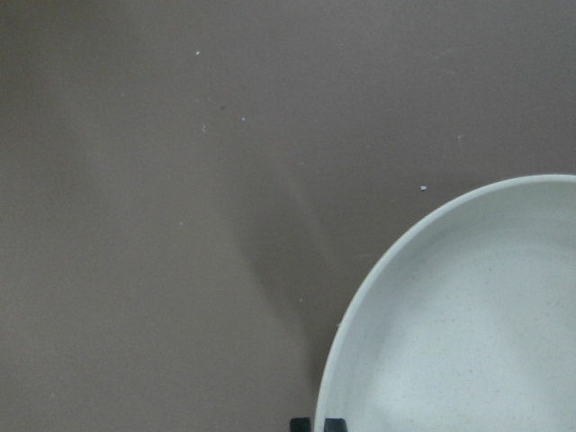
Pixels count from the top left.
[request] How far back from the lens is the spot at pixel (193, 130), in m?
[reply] 0.206 meters
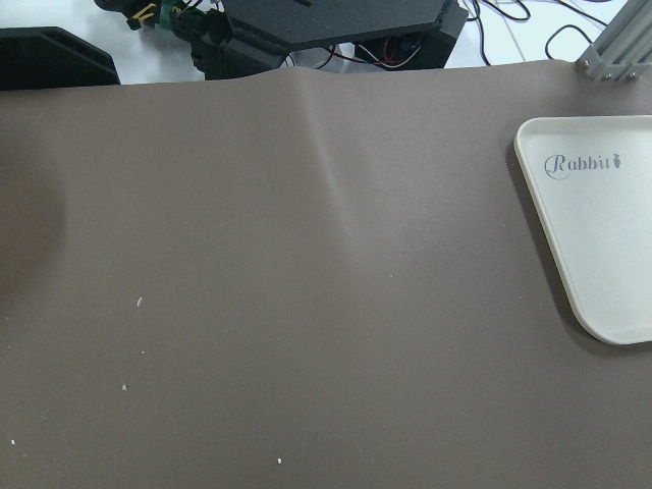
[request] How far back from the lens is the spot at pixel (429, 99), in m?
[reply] 0.464 meters
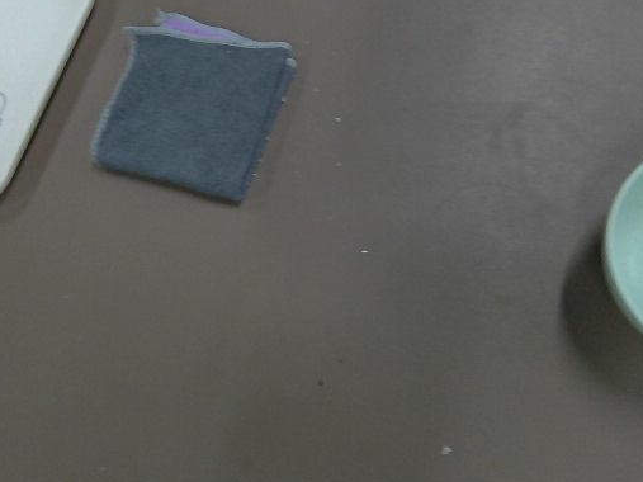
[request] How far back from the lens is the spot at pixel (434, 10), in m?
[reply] 0.441 meters
